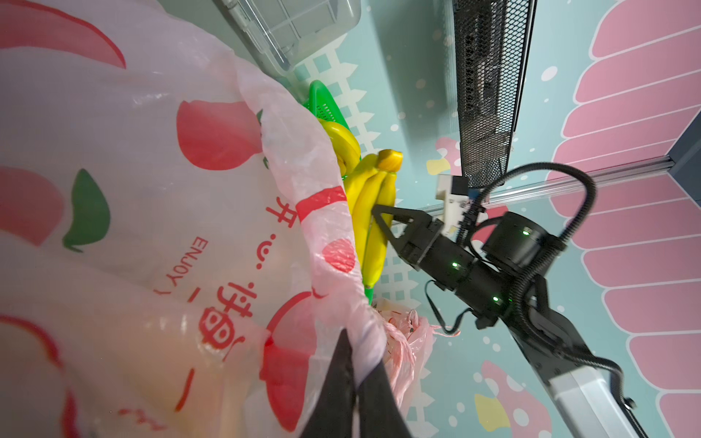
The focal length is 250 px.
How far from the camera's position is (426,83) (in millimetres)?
557

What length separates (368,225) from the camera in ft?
1.242

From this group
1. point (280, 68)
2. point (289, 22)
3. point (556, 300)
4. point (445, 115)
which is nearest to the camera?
point (289, 22)

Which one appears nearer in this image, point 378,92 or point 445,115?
point 378,92

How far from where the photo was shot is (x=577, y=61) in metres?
0.527

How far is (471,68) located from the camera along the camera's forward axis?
1.173 feet

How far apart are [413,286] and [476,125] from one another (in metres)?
0.556

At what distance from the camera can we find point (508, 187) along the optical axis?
33.26 inches

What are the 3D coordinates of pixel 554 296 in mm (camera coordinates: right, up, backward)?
(554, -218, -678)

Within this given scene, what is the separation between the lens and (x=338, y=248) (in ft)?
0.386

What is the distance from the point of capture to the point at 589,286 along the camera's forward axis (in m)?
0.661

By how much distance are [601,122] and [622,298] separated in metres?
0.432

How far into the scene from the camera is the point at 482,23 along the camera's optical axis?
313mm

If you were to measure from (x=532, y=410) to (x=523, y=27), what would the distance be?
754mm

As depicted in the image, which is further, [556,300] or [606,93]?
[556,300]

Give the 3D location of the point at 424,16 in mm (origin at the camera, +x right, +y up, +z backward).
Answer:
(130, 341, -454)

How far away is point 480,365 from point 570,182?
612mm
